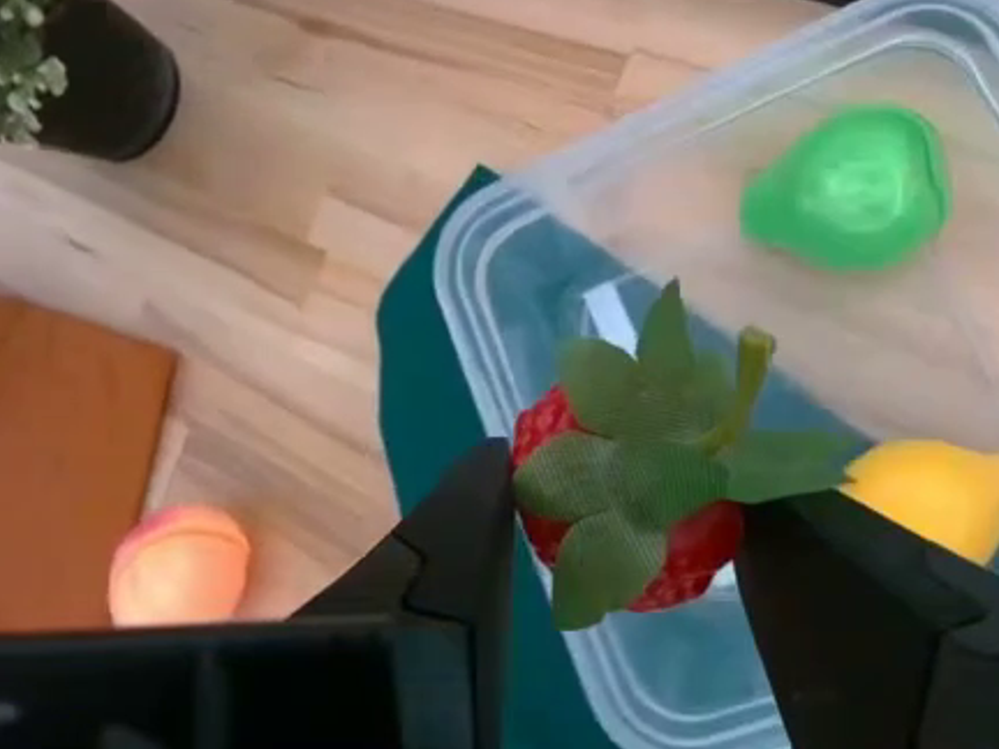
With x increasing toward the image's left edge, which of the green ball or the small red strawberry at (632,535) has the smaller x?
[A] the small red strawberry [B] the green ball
[B] the green ball
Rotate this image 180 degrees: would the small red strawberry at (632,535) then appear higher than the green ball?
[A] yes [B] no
[A] yes
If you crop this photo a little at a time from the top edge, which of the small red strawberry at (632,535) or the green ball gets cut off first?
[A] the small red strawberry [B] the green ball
[B] the green ball
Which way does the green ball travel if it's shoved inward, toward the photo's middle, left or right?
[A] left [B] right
[A] left
